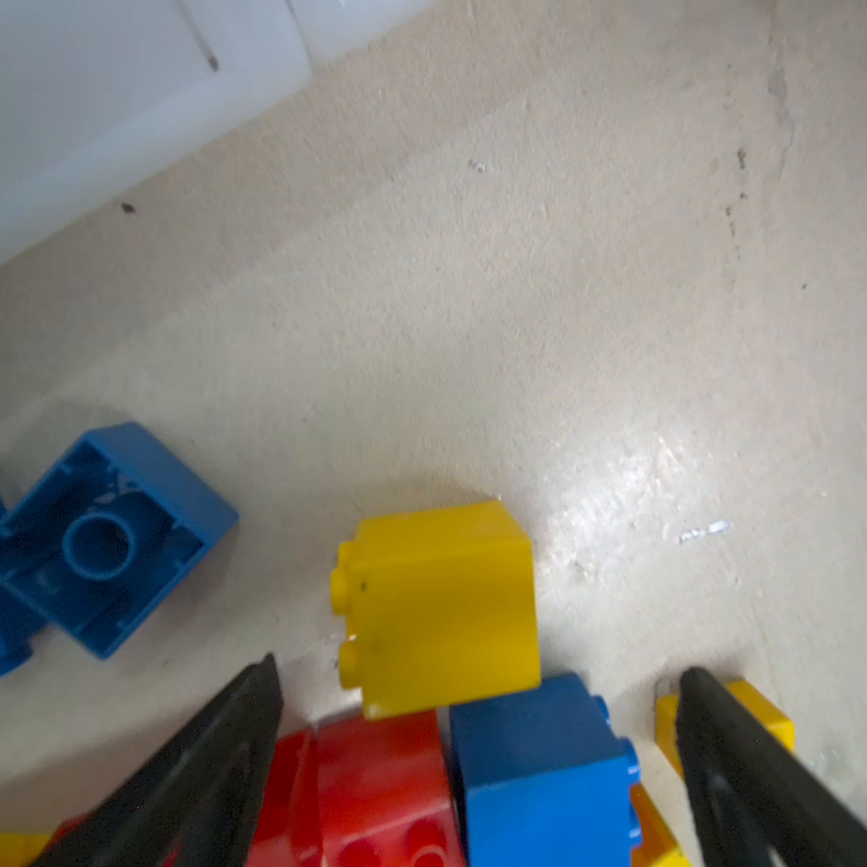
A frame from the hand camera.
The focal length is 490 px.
Query: Which way, left or right, should the red brick at pixel (378, 788) be dragged across the image to reach the blue brick at pixel (540, 758)?
(a) left (b) right
Result: (b) right
Query: What 3D move in camera directions (left/right, up/down, forward/back) takes the yellow brick at pixel (441, 601) to the position of the blue brick at pixel (540, 758)?
(a) right 2.3 centimeters; down 3.8 centimeters; forward 1.0 centimeters (b) left 2.3 centimeters; up 3.8 centimeters; forward 1.0 centimeters (c) right 2.3 centimeters; up 3.8 centimeters; forward 1.0 centimeters (d) left 2.3 centimeters; down 3.8 centimeters; forward 1.0 centimeters
Result: (a) right 2.3 centimeters; down 3.8 centimeters; forward 1.0 centimeters
Query: To reach the yellow brick at pixel (441, 601) in this image, which way should the red brick at pixel (378, 788) go vertically?
(a) up (b) down
Result: (a) up
